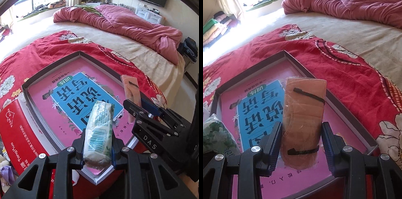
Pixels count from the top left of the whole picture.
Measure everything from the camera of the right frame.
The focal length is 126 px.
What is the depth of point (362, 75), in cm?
20.7
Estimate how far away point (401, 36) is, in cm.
28.1
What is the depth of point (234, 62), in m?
0.463
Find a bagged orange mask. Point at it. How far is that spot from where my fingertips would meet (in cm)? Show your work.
Where the fingertips would meet: at (304, 127), depth: about 12.9 cm
Bagged orange mask: at (303, 107), depth: about 11.6 cm
Forward = object depth - fingertip depth = 11.6 - 12.9 = -1.3 cm
Right of the fingertips: about -0.1 cm
Down from the fingertips: about -2.2 cm
Straight-line distance = sqrt(forward^2 + right^2 + down^2) = sqrt((-1.3)^2 + (-0.1)^2 + (-2.2)^2) = 2.6 cm
